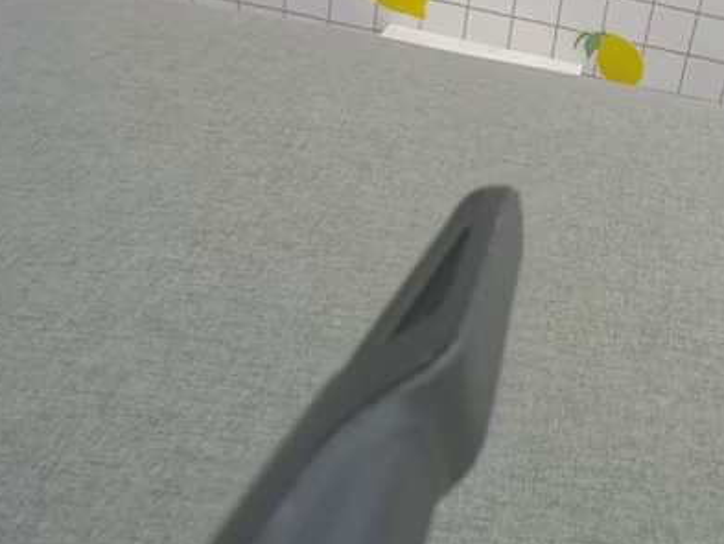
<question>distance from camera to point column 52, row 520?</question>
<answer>About 251 mm</answer>
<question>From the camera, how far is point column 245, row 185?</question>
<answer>About 356 mm</answer>
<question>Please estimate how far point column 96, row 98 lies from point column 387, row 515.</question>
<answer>About 366 mm</answer>
